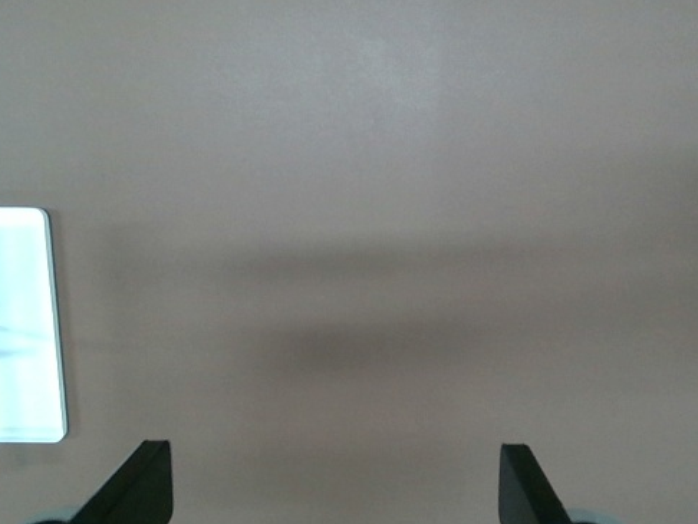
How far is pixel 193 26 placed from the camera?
0.501m

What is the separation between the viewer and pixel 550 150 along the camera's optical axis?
51.3 cm

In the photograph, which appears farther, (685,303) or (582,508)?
(582,508)

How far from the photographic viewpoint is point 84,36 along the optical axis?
50.6cm

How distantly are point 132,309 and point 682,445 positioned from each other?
1.914ft

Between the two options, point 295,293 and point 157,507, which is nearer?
point 157,507

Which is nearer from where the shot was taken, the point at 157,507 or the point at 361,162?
the point at 157,507

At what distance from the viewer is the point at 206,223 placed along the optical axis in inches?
21.22

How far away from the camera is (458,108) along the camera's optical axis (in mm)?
508

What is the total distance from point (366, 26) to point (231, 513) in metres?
0.513

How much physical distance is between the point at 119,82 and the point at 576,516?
637 mm

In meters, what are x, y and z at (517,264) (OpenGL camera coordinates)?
(0.165, -0.003, -0.537)

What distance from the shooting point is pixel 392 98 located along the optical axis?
50.8cm

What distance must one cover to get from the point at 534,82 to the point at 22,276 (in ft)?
1.711

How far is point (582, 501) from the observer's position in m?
0.590

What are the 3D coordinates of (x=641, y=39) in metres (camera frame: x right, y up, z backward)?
(0.268, 0.204, -0.489)

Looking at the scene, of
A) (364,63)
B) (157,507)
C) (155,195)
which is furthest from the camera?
(155,195)

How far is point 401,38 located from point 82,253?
14.42 inches

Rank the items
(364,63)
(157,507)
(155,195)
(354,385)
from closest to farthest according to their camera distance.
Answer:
(157,507) → (364,63) → (155,195) → (354,385)

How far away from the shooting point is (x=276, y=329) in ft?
1.835

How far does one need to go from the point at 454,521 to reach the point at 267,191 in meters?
0.401

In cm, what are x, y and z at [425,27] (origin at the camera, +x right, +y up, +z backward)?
(7.0, 21.2, -49.4)

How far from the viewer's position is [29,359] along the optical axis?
0.567 m
